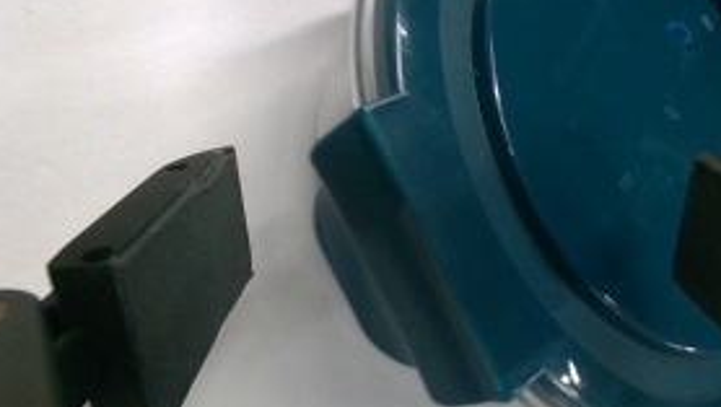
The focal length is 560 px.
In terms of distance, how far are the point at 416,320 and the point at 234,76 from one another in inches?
3.59

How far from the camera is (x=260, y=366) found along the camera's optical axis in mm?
135

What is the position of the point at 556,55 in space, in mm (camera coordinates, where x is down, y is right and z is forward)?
(-30, 39, 109)

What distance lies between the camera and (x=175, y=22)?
5.81 inches

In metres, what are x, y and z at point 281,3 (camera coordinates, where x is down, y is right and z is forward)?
(-0.057, -0.022, 0.164)

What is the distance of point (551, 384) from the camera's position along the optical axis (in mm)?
87

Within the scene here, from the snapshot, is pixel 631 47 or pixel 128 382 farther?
pixel 631 47

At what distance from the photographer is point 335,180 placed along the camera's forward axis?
9.0cm

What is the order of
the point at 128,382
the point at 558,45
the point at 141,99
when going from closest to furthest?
1. the point at 128,382
2. the point at 558,45
3. the point at 141,99

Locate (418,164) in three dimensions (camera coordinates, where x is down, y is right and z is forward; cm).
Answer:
(-0.6, 0.9, 8.6)

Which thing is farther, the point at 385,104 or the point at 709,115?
the point at 709,115

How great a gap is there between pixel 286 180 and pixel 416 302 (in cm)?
7.2

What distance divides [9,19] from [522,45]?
0.110m

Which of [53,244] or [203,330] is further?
[53,244]

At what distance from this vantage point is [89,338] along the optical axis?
0.071m

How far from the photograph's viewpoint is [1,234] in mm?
119

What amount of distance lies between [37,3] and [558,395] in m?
0.136

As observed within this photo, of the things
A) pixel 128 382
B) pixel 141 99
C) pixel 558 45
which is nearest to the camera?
pixel 128 382

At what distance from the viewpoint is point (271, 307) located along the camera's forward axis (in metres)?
0.139

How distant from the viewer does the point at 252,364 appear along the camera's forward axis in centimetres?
13.4

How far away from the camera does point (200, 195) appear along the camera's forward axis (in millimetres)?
88

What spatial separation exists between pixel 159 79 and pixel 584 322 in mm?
112
